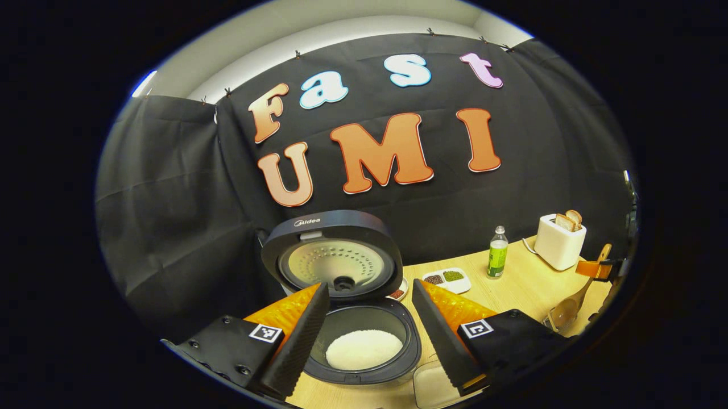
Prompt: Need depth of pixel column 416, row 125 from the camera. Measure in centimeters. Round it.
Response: 59

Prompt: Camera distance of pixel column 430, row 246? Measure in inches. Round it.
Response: 29

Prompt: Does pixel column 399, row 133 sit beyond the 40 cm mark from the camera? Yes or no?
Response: yes

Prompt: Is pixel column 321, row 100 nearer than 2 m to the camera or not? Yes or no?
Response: yes

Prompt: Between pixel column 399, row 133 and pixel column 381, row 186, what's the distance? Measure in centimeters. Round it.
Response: 25

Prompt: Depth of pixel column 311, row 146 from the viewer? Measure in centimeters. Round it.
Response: 71

